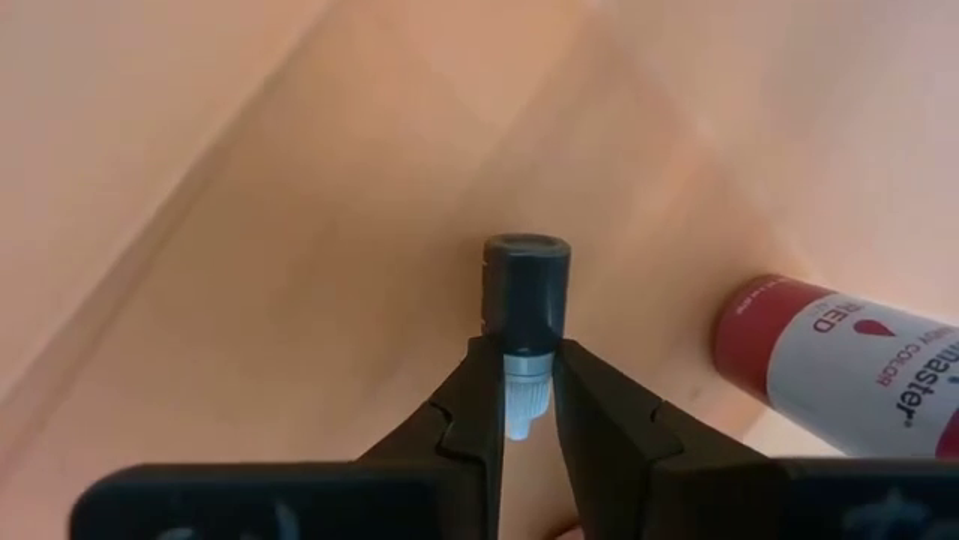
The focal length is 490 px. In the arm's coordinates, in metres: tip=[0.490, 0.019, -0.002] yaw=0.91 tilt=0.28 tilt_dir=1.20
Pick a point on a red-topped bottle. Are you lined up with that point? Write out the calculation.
Red-topped bottle: pixel (832, 360)
Spot straight below the gripper: (529, 356)
Offset right in the image ≈ 0.060 m
Offset up in the image ≈ 0.002 m
Image right, in the arm's axes = (cos(yaw), sin(yaw)) = (cos(0.91), sin(0.91)) = (0.614, 0.790)
Image up, in the arm's axes = (-sin(yaw), cos(yaw)) = (-0.790, 0.614)
Move = offset right × image right + offset up × image up = 0.060 × (0.614, 0.790) + 0.002 × (-0.790, 0.614) = (0.035, 0.049) m
New position = tip + move = (0.490, 0.019) + (0.035, 0.049) = (0.525, 0.068) m
Distance to move = √(0.035² + 0.049²) = 0.060 m
Lined up (within 0.02 m)? 0.060 ≥ 0.02, so no
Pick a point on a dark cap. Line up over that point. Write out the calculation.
Dark cap: pixel (526, 285)
Spot straight below the gripper: (529, 356)
Offset right in the image ≈ -0.004 m
Offset up in the image ≈ 0.020 m
Image right, in the arm's axes = (cos(yaw), sin(yaw)) = (cos(0.91), sin(0.91)) = (0.614, 0.790)
Image up, in the arm's axes = (-sin(yaw), cos(yaw)) = (-0.790, 0.614)
Move = offset right × image right + offset up × image up = -0.004 × (0.614, 0.790) + 0.020 × (-0.790, 0.614) = (-0.018, 0.009) m
New position = tip + move = (0.490, 0.019) + (-0.018, 0.009) = (0.472, 0.028) m
Distance to move = √((-0.018)² + 0.009²) = 0.02012 m
Lined up already (within 0.02 m)? 0.02012 ≥ 0.02, so no
